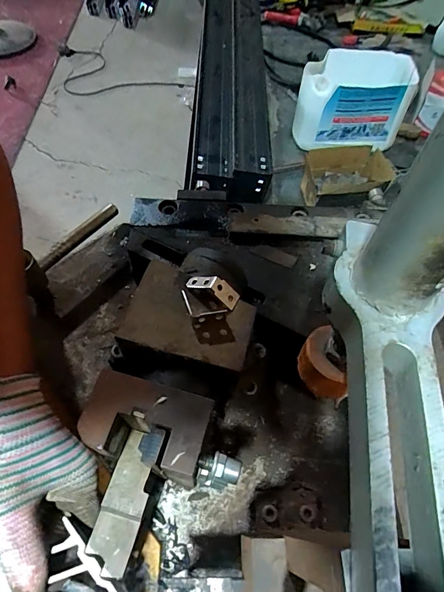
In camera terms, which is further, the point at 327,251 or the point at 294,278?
the point at 294,278

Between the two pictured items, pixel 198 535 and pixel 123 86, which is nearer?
pixel 198 535

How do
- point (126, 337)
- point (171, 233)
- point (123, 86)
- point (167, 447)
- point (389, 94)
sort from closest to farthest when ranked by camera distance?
1. point (167, 447)
2. point (126, 337)
3. point (171, 233)
4. point (389, 94)
5. point (123, 86)

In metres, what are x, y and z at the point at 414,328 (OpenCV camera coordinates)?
(0.084, 0.014, 0.162)

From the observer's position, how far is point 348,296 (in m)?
0.170

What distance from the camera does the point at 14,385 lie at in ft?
0.895

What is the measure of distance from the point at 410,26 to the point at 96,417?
1326mm

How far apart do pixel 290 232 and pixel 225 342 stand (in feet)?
0.582

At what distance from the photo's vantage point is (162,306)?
12.57 inches

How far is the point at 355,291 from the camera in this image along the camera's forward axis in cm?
17.0

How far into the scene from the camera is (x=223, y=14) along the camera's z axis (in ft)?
2.919

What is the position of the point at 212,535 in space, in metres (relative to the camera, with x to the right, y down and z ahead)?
(-0.008, 0.202, 0.314)

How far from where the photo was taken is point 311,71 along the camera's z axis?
703 millimetres

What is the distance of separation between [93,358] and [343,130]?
644mm

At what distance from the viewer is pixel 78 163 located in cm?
200.2

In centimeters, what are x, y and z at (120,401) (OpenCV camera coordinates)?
(-6.6, 6.9, 24.3)

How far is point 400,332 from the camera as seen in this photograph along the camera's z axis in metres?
0.161

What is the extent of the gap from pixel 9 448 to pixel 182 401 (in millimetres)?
120

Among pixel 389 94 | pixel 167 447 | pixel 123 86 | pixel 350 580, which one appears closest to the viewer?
pixel 350 580

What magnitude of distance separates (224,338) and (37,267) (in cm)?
21.1

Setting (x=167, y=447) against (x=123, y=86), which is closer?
(x=167, y=447)

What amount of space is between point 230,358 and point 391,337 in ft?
0.508

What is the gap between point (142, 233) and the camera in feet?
1.360
